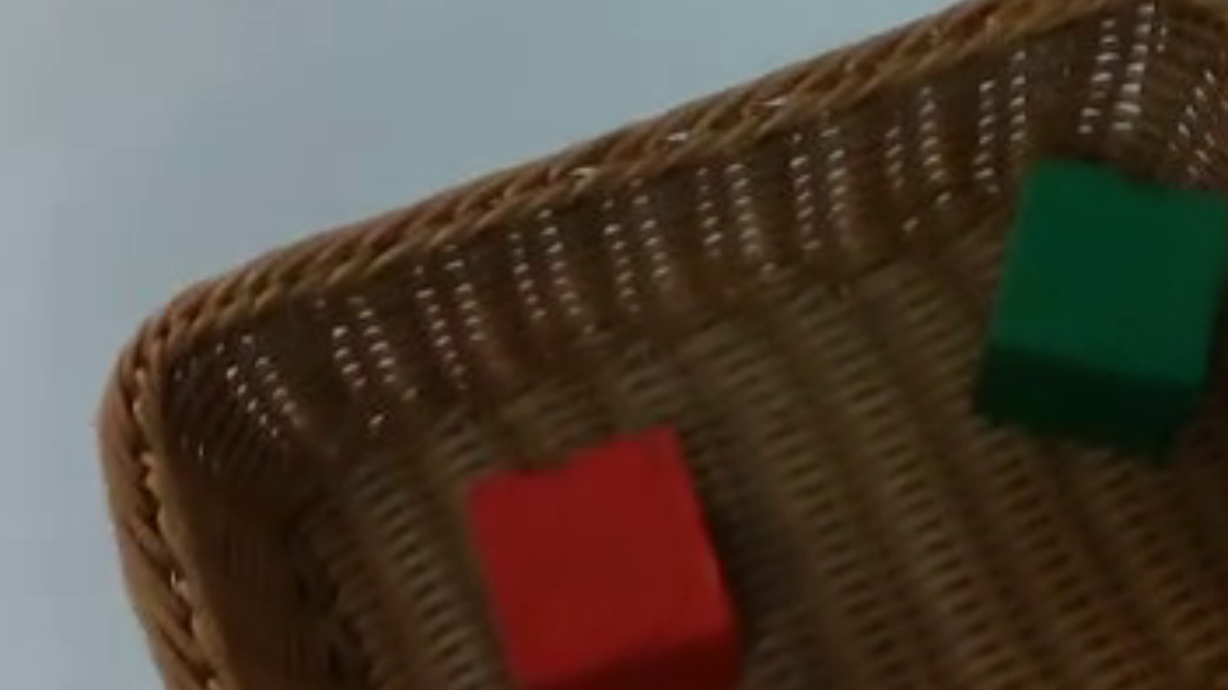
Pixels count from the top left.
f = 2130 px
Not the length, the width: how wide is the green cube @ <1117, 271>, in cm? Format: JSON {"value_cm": 5}
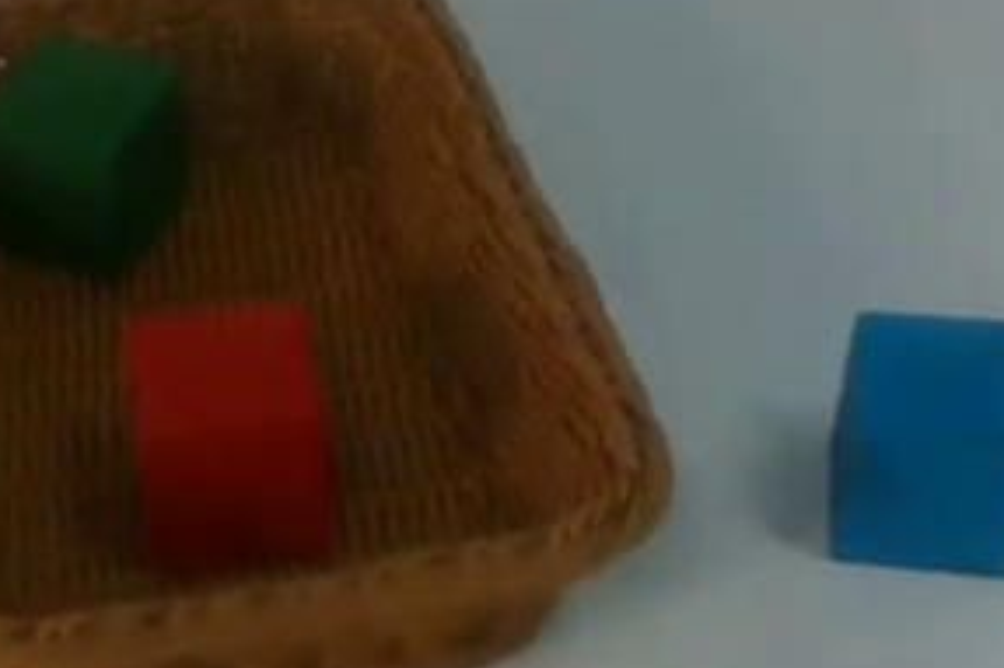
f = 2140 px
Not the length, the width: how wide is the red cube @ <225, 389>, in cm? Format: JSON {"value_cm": 5}
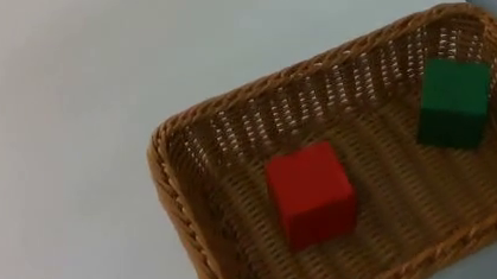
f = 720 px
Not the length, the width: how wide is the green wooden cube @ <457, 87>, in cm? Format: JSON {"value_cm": 5}
